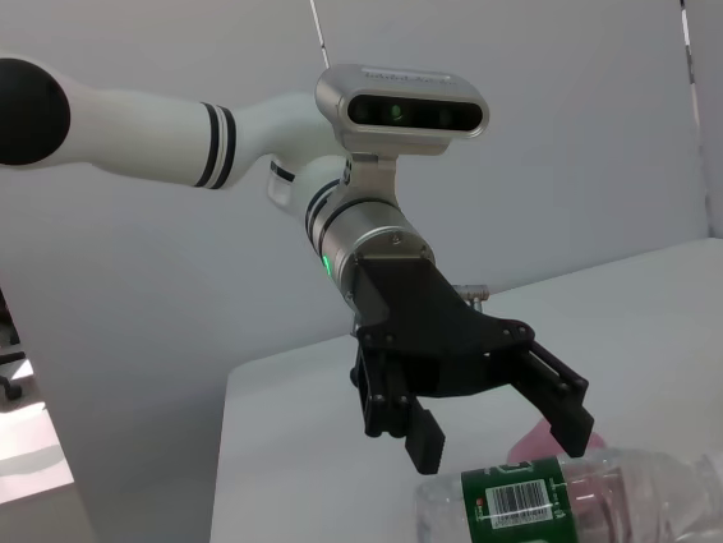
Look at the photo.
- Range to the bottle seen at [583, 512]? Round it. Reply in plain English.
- Close to 40 cm.
